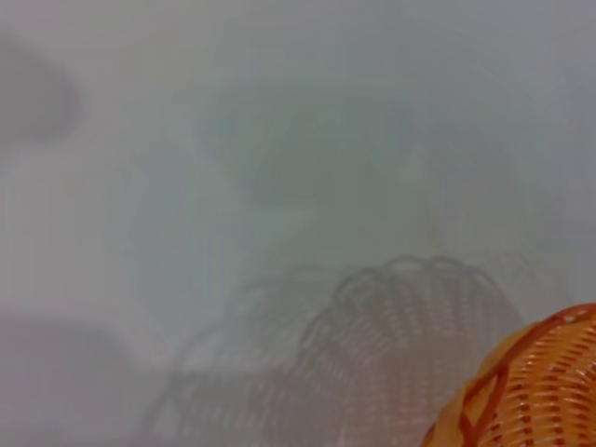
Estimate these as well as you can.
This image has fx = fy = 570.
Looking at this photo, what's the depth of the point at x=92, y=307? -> Maybe 17.7cm.
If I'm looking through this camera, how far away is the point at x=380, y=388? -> Maybe 24.7cm.
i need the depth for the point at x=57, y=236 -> 17.3cm.
